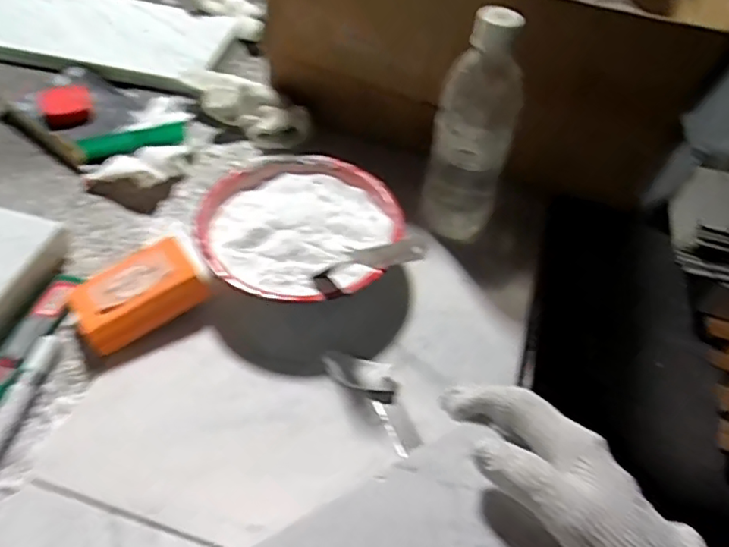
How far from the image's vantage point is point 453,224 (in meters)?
0.57

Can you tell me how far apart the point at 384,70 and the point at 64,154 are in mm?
332

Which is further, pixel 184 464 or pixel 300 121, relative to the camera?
pixel 300 121

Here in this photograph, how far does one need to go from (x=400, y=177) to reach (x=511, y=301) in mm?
208

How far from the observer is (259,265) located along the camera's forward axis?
48.2 centimetres

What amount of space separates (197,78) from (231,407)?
0.40 metres

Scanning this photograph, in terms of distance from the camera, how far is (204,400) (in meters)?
0.44

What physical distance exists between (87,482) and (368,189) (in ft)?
1.05

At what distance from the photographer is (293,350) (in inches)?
19.01

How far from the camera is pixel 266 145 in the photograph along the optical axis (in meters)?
0.63

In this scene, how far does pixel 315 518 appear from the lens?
0.31 meters

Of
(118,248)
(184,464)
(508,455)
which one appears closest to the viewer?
(508,455)

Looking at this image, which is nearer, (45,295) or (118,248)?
(45,295)

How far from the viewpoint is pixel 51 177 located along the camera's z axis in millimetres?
605

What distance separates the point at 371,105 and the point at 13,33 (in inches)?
18.24

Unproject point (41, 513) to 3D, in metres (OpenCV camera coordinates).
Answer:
(-0.206, 0.154, 0.387)

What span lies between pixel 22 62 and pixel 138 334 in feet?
1.50

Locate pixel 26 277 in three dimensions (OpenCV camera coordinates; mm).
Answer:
(-271, 3, 485)

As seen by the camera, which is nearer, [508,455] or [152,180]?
[508,455]

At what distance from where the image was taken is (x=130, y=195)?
574 millimetres

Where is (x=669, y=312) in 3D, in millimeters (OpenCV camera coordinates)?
(697, 88, 1319)

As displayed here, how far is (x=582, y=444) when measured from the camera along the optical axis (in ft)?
1.06

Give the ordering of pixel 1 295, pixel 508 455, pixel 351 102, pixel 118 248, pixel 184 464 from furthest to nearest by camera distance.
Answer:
pixel 351 102, pixel 118 248, pixel 1 295, pixel 184 464, pixel 508 455
